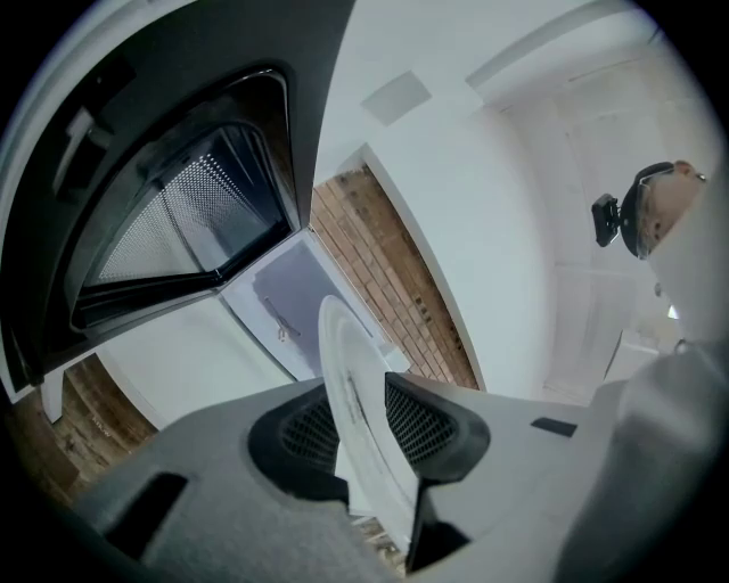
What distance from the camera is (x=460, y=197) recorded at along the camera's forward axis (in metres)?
0.715

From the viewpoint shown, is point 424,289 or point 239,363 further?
point 424,289

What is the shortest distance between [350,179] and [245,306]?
0.683 m

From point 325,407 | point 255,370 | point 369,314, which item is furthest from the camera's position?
point 369,314

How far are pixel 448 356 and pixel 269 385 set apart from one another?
106.1 cm

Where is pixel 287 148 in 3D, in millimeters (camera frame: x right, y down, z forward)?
(-44, -81, 78)

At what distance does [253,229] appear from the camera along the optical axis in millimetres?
206

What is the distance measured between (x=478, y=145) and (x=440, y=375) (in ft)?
4.798

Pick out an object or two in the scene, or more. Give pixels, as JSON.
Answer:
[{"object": "plate", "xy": [343, 354]}]

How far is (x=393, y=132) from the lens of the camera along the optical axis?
0.569 meters

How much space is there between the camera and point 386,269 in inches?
31.68

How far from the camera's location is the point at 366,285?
0.781 meters

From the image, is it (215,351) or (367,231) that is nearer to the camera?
(215,351)

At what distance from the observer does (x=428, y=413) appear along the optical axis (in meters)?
0.069

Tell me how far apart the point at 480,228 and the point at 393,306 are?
624mm

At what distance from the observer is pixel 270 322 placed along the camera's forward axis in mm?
381

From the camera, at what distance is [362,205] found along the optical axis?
0.733 metres

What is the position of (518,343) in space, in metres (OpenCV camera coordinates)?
(1.272, 0.447, 1.103)
